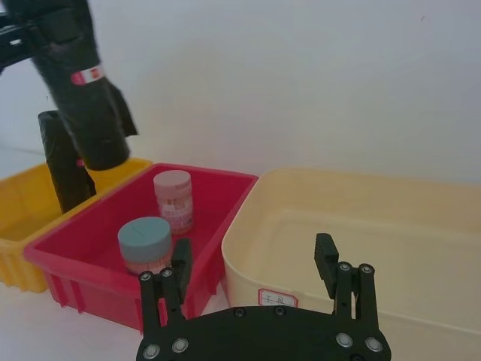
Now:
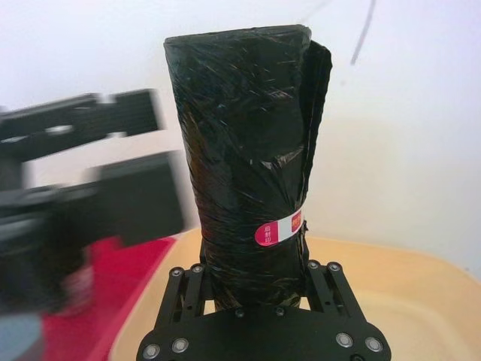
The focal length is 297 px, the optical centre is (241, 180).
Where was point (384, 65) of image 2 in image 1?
out of view
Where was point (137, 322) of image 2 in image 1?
[236, 232]
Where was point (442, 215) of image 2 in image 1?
out of view
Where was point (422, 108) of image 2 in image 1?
out of view
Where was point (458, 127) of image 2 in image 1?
out of view
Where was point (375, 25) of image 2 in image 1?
out of view
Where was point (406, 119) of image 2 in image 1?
out of view
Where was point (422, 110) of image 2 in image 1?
out of view
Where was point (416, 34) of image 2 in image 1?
out of view
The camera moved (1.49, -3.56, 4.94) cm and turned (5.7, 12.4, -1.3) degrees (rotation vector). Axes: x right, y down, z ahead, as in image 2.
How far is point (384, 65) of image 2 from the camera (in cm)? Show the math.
Match in image 1: out of view, so can't triangulate
Depth ~ 36.0 cm
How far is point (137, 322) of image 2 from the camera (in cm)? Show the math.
Match in image 1: (236, 232)
Lens distortion: small
Corrected for the turn = (236, 232) rotated by (-5.7, -12.4, 1.3) degrees = (168, 264)
Shift in y = 264 - 322 = -58 px
Pixels from centre = 264 - 180 = 84 px
Depth = (focal length * move down - pixels from centre * move ahead) / shift = (297 * (-3.56) - 84 * 4.94) / (-58) = (-1057.32 - 414.96) / (-58) = -1472.28 / (-58) = 25.4 cm
